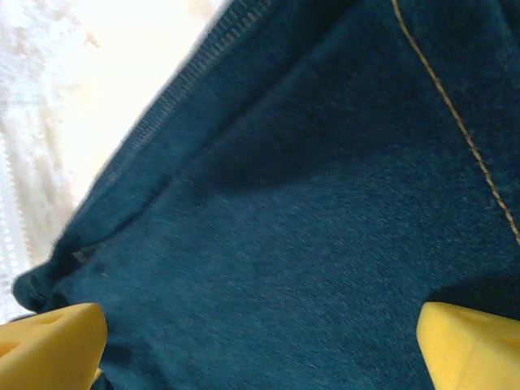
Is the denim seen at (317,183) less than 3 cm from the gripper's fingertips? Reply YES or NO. NO
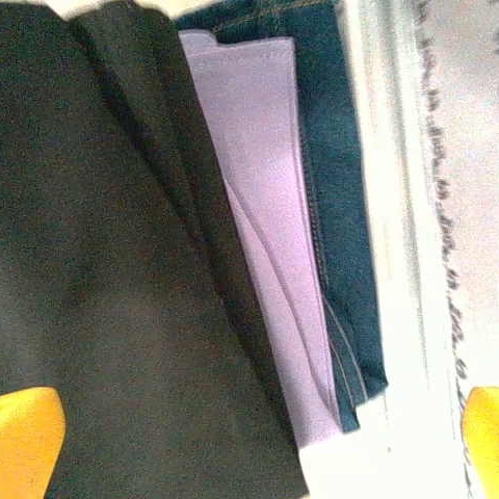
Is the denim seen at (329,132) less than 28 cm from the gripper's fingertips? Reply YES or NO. YES
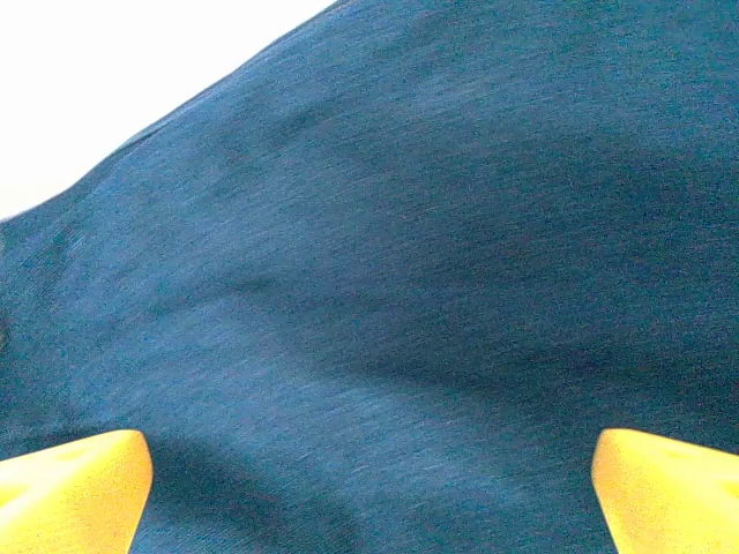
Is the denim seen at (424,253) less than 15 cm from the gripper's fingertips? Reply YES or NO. YES
